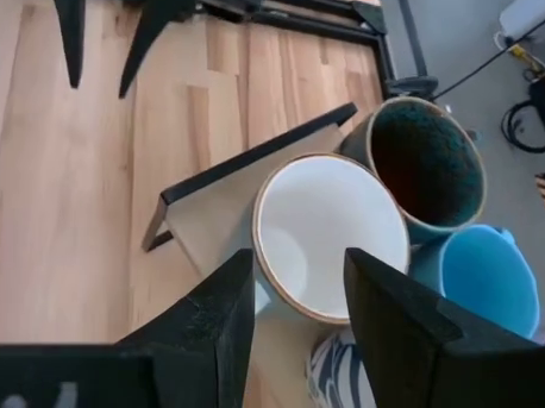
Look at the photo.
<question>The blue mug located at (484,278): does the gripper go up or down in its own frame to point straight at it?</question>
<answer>You'd move down.</answer>
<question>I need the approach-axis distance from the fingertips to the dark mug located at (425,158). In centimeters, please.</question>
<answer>It's 19.5 cm.</answer>
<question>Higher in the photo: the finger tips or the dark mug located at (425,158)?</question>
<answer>In the photo, the dark mug located at (425,158) appears higher than the finger tips.</answer>
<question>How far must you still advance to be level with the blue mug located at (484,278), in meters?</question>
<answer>Close to 0.161 m.</answer>
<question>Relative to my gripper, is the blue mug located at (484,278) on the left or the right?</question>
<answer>Pretty sure it's right.</answer>
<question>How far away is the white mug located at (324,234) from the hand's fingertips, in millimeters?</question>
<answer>approx 108 mm</answer>
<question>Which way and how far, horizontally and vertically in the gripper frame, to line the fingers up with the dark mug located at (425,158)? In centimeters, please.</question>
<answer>Go 11.2 cm right and 2.2 cm down.</answer>
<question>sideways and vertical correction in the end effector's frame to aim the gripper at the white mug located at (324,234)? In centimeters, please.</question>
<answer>Shift 2.1 cm right and 4.0 cm down.</answer>
